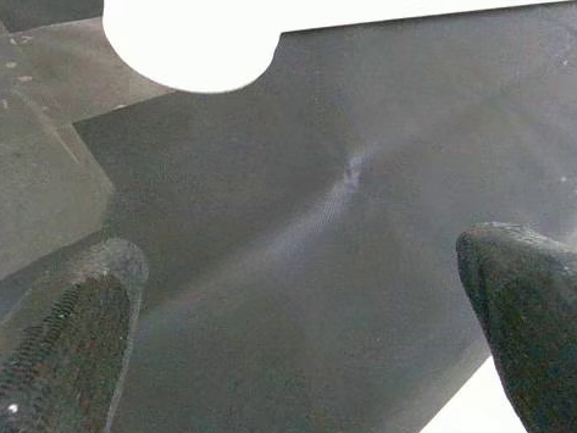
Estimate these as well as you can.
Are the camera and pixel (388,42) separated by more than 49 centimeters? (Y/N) N
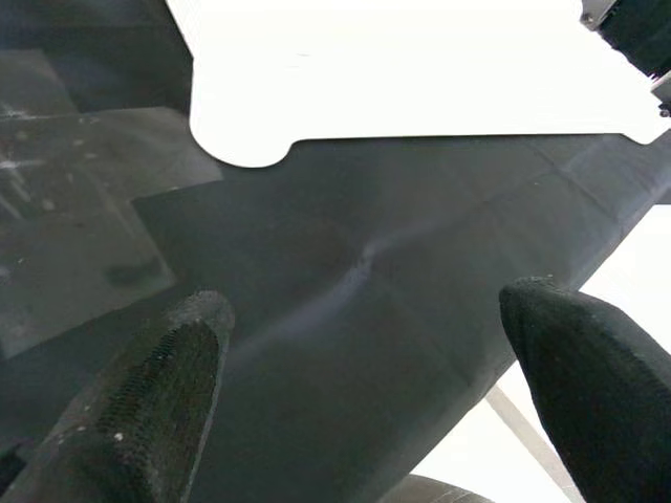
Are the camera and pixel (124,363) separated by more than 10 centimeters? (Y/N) N
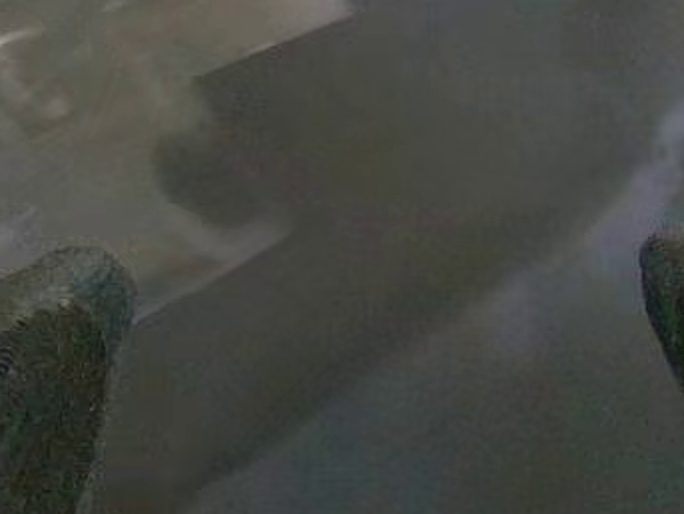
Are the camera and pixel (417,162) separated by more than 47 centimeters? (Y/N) N
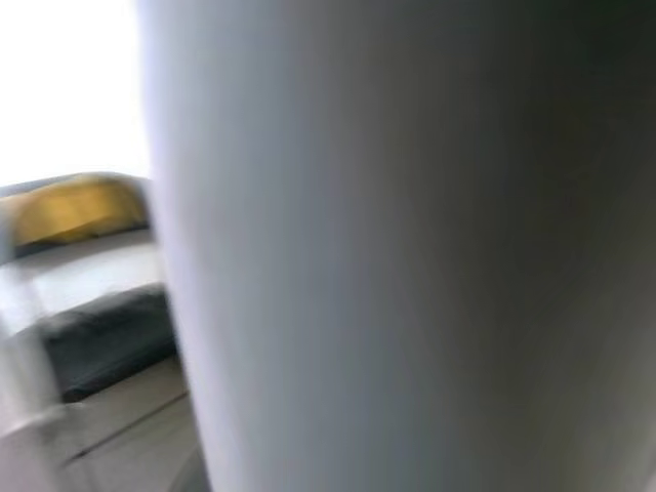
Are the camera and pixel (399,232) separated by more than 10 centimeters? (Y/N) N
